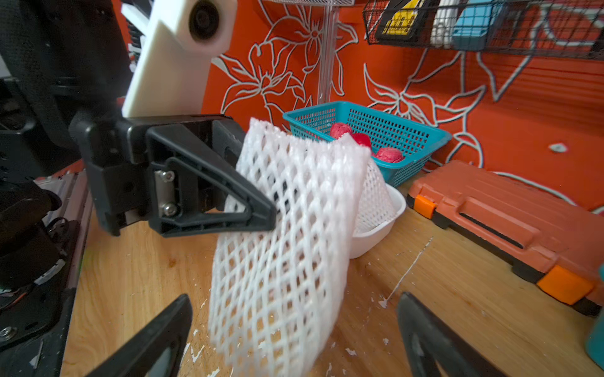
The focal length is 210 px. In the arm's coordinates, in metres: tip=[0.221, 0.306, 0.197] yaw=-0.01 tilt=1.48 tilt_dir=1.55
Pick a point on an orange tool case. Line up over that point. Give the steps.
Orange tool case: pixel (544, 234)
Spot straight below the gripper: below the picture
Gap right in the picture ≈ 0.370 m
Gap up in the picture ≈ 0.175 m
Picture right, in the arm's axes = (cos(yaw), sin(yaw)) = (cos(-0.01), sin(-0.01)) = (1.000, -0.010)
Picture up, in the arm's axes = (-sin(yaw), cos(yaw)) = (0.010, 1.000)
Move = gap right × picture right + gap up × picture up = 0.370 × (1.000, -0.010) + 0.175 × (0.010, 1.000) = (0.372, 0.171) m
Goal = tip + move = (0.221, 0.306) + (0.372, 0.171) = (0.593, 0.477) m
Length of the move = √(0.372² + 0.171²) = 0.409 m
Lined up before moving (within 0.02 m)? 0.409 ≥ 0.02, so no
